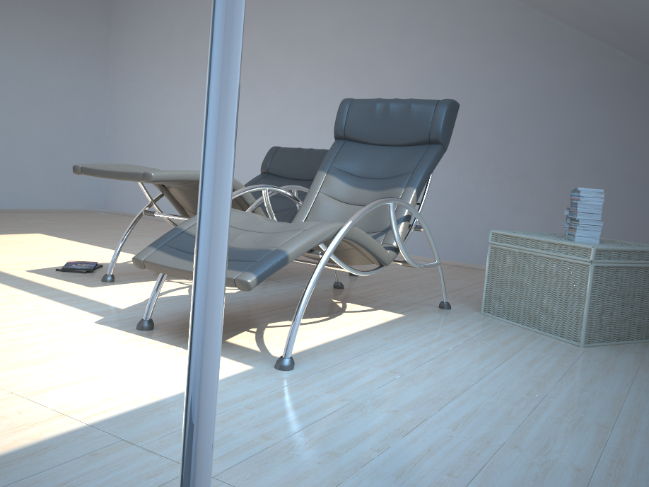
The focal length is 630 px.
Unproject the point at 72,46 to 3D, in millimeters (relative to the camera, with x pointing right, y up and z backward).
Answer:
(-3218, 2514, -7951)

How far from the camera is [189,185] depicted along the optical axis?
3.56 m

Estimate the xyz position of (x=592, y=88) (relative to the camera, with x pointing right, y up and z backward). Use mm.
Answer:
(2287, 1321, -5349)

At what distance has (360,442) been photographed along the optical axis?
70.4 inches

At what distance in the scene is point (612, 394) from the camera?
2435mm

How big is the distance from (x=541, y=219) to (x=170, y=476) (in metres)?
4.78

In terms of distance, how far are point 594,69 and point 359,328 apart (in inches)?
141

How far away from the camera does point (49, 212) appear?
7988mm

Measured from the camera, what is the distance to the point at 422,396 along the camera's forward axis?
2.22 meters

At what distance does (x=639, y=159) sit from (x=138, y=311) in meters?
4.22

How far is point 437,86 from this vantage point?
607 cm

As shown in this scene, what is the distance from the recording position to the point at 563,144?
18.0 ft

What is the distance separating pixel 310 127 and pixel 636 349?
4.41 metres

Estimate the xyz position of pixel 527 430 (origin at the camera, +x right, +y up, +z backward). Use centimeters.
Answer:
(64, -59, -199)

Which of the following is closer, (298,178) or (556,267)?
(556,267)

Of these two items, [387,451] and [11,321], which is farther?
[11,321]

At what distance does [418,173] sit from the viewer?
11.3 feet

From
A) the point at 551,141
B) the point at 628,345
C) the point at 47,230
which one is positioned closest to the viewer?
the point at 628,345

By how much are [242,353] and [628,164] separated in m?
4.08

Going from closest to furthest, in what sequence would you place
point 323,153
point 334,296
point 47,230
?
point 334,296 → point 323,153 → point 47,230

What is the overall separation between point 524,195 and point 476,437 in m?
4.15

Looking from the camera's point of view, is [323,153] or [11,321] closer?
[11,321]

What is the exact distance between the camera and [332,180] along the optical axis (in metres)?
3.67
